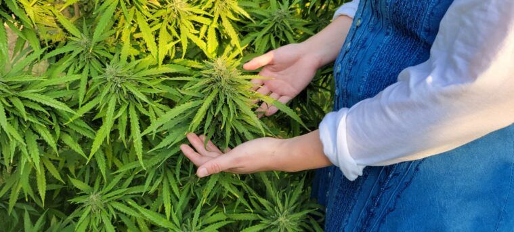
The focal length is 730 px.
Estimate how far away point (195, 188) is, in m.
1.500
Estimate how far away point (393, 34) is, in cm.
125.8
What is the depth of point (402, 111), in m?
1.093
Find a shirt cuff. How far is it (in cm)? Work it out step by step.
Position in the image: (338, 144)
Opposite edges: (328, 113), (351, 180)
Size in the image = sqrt((351 - 328)**2 + (180 - 113)**2) = 71 px
Real size ~ 11.5 cm
Distance = focal length * real size / size in the image = 730 * 11.5 / 71 = 118.2 cm
